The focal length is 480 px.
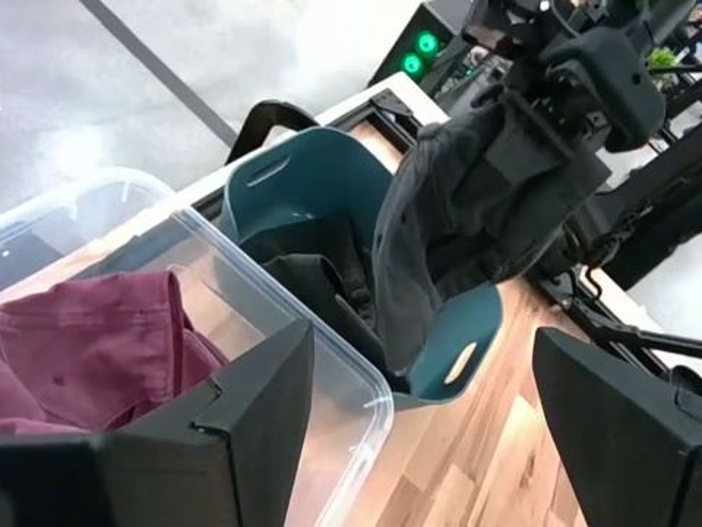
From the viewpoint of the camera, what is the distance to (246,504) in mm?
67

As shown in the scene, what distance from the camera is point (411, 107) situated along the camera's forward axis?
2.652ft

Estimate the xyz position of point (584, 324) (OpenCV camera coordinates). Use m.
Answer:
(0.379, 0.099, 0.732)

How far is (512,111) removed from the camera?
0.957ft

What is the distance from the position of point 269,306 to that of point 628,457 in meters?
0.290

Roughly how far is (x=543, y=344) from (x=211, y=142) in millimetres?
1750

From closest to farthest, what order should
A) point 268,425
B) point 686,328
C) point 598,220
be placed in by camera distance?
point 268,425
point 598,220
point 686,328

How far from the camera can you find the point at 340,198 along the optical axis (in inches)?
21.40

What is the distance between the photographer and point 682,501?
57mm

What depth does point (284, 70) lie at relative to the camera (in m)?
2.104

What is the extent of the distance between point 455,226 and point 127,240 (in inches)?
9.21

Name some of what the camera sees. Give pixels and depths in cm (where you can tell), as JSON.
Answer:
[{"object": "maroon hat", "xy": [75, 352], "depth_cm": 34.3}, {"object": "dark grey hat", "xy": [468, 220], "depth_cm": 32.0}, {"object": "teal bin", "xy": [446, 344], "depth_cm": 52.2}, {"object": "clear bin", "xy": [353, 395]}]

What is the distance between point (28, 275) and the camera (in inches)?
12.42

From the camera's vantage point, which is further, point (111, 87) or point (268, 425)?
point (111, 87)

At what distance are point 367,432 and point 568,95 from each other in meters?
0.245

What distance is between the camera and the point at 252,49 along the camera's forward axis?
208.8cm

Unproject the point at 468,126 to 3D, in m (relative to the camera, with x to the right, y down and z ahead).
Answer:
(0.077, -0.089, 0.301)
